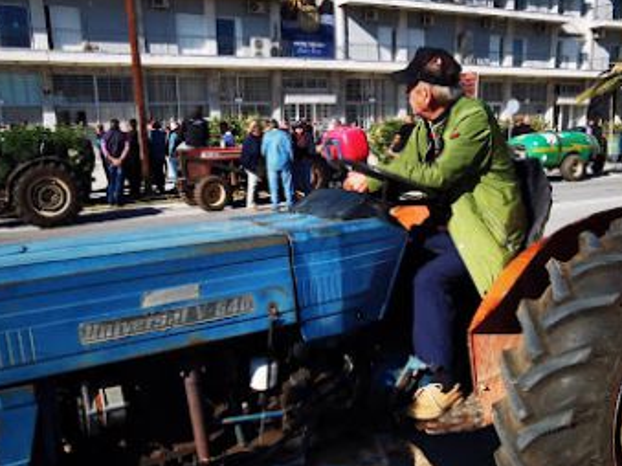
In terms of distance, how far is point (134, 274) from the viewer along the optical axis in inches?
78.3

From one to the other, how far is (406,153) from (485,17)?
33.7 m

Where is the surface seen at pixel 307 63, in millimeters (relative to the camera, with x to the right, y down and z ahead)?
(-127, -7527, 28136)

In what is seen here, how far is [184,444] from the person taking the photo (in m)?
2.18

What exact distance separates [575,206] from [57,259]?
11.2 meters

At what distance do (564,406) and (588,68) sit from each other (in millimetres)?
41052

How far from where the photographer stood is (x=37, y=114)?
78.4ft

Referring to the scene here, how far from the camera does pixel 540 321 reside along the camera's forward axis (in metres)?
2.16

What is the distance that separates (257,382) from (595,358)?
1186 mm

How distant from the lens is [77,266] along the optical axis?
191cm

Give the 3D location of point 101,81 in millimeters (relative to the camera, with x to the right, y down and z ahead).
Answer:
(-8103, -5851, 24768)

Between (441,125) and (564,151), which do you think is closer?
(441,125)

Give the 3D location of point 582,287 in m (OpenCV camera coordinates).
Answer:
(0.96, 0.19, 2.17)

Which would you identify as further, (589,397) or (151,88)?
(151,88)

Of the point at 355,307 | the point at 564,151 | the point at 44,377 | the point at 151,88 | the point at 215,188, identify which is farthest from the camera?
the point at 151,88

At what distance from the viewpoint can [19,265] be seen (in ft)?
6.11

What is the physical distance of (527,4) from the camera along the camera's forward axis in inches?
1423

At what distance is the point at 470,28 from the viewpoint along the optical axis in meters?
34.1

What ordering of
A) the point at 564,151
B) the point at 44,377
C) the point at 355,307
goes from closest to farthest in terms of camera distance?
the point at 44,377 < the point at 355,307 < the point at 564,151

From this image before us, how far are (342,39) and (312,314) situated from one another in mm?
29437

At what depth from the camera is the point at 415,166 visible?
109 inches

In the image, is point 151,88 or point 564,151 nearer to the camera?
point 564,151

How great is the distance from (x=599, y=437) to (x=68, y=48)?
2533cm
